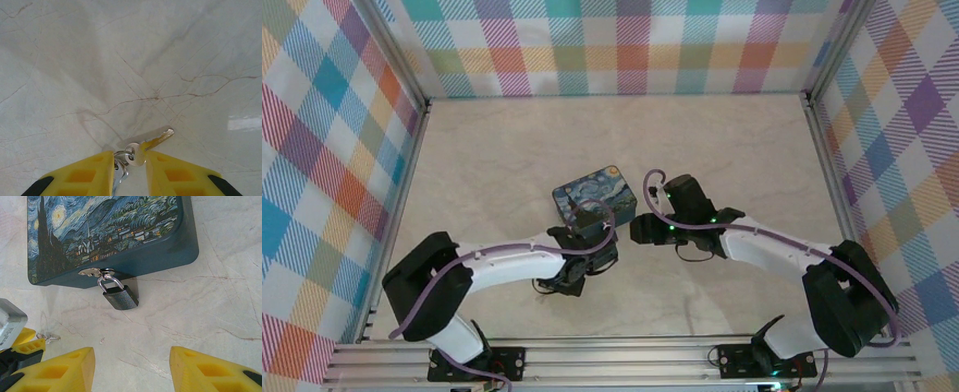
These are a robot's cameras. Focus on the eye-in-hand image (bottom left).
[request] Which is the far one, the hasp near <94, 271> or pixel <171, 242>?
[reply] the hasp near <94, 271>
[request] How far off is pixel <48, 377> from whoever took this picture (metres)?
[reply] about 0.069 metres
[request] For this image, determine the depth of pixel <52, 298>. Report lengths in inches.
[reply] about 10.9 inches
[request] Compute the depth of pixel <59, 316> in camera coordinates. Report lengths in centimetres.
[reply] about 26.3 centimetres
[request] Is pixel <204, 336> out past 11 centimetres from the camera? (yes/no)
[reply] yes
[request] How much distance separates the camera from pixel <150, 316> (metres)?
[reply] about 0.177 metres
